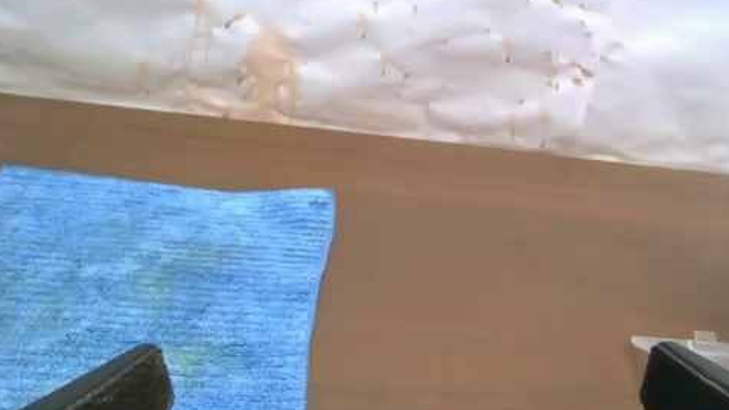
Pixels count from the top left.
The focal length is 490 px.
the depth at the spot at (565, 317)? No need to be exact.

14 inches

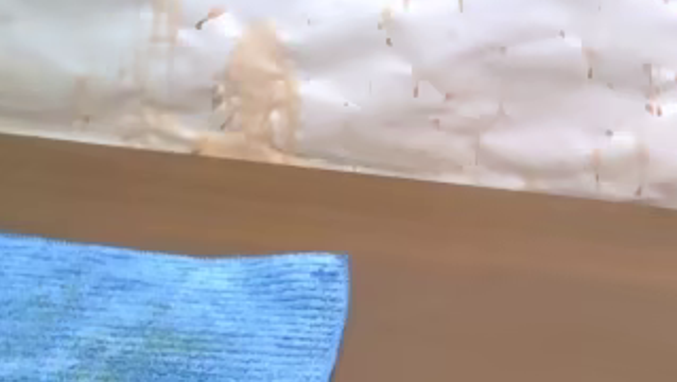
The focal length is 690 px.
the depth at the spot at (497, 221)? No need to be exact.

22 inches

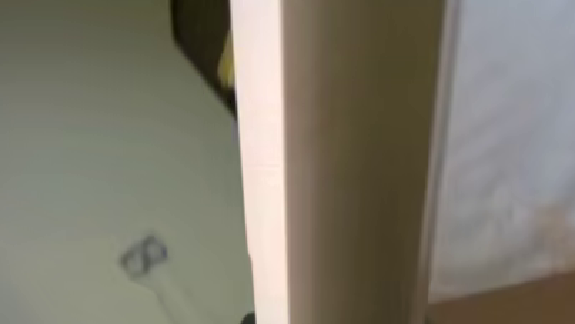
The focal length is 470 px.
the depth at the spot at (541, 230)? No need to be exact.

26 inches

